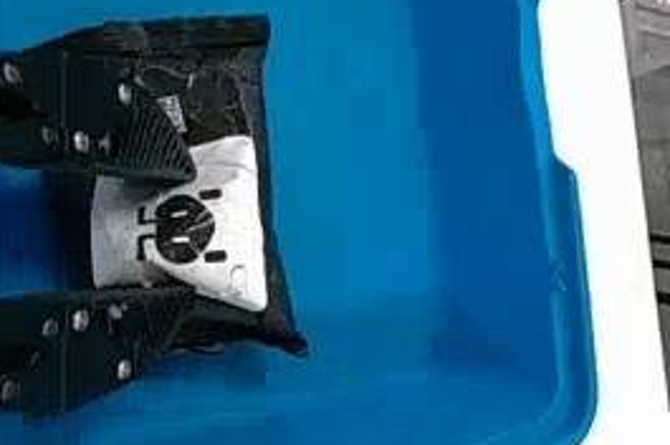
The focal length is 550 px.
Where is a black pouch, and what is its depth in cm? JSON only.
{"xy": [150, 233], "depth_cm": 16.9}
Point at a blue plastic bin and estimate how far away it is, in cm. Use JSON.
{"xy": [254, 441], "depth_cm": 20.8}
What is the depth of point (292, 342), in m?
0.199
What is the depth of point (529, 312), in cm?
24.7
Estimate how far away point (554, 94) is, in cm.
35.2
